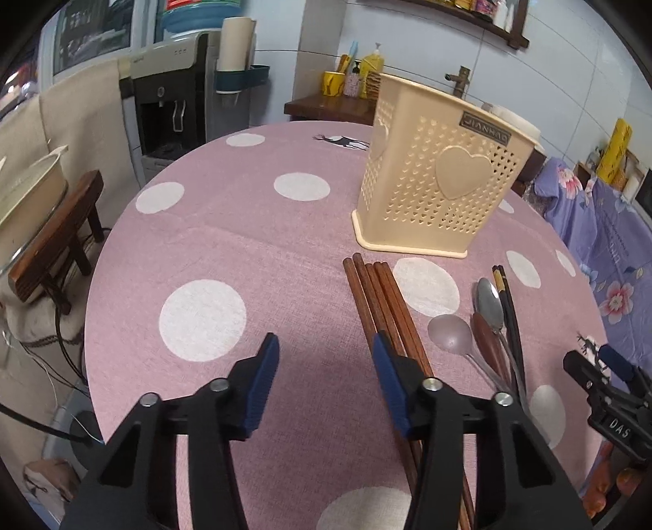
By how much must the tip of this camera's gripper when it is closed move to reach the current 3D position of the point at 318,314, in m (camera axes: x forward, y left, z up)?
(0.052, 0.006, 0.005)

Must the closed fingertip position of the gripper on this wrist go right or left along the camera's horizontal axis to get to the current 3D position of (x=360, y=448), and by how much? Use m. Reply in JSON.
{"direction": "right", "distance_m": 0.021}

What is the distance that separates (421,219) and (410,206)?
0.062 feet

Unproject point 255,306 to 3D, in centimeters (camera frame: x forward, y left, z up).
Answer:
(17.9, 5.3, -2.4)

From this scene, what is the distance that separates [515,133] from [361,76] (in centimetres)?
90.1

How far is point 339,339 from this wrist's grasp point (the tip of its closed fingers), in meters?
0.044

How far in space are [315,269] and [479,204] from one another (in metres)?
0.166

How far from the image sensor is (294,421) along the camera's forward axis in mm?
131

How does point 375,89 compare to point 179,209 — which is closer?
point 179,209

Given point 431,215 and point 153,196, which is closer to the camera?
point 431,215

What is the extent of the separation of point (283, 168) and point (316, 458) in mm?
331

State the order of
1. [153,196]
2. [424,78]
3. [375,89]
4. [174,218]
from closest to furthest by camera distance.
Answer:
[174,218] < [153,196] < [375,89] < [424,78]

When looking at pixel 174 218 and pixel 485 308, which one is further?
pixel 174 218

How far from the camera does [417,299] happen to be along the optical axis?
205 millimetres

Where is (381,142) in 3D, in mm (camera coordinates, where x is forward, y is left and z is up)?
(173, -43, 102)

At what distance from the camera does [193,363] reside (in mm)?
142

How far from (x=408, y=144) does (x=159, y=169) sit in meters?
0.862

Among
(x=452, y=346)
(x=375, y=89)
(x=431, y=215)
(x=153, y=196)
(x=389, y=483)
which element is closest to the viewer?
(x=389, y=483)

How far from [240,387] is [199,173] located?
31.7 centimetres

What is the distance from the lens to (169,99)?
480 millimetres

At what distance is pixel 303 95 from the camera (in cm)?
72.6

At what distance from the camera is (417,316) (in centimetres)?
19.4

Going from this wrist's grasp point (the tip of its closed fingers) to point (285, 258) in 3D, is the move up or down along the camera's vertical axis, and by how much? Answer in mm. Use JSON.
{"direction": "up", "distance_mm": 48}

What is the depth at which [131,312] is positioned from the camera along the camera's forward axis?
6.05 inches

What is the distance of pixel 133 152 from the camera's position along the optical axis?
61.8cm

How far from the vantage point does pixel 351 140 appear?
17.32 inches

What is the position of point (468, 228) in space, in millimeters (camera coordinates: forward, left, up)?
(221, -144, 45)
